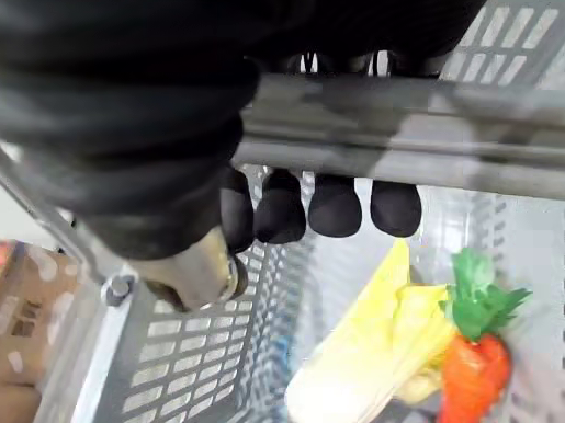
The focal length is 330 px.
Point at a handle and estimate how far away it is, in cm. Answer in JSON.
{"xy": [552, 145], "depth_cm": 8.1}
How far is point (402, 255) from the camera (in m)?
0.305
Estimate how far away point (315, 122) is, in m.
0.089
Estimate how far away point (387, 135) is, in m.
0.086
